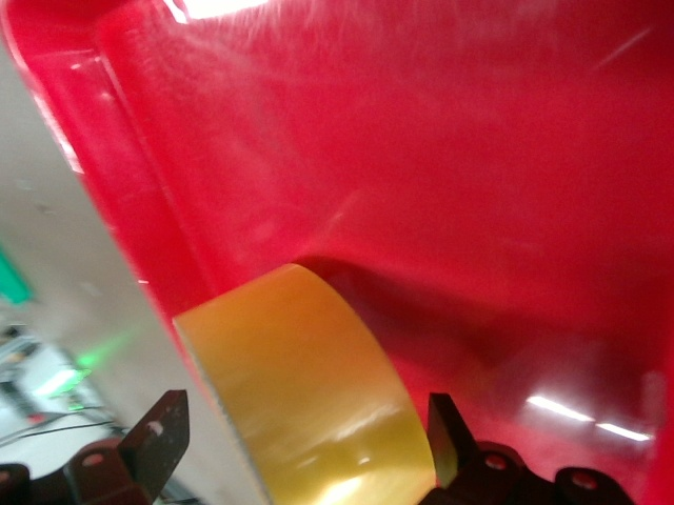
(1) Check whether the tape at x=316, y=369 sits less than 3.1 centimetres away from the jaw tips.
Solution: No.
